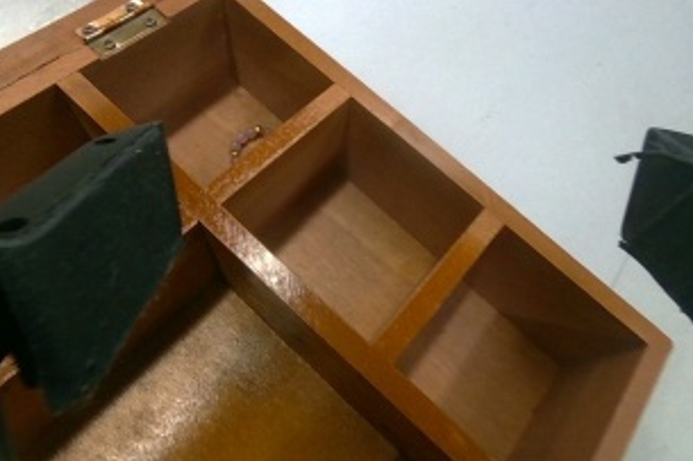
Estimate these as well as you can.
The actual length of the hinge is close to 1.0 inches.
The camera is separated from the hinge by 6.4 inches.
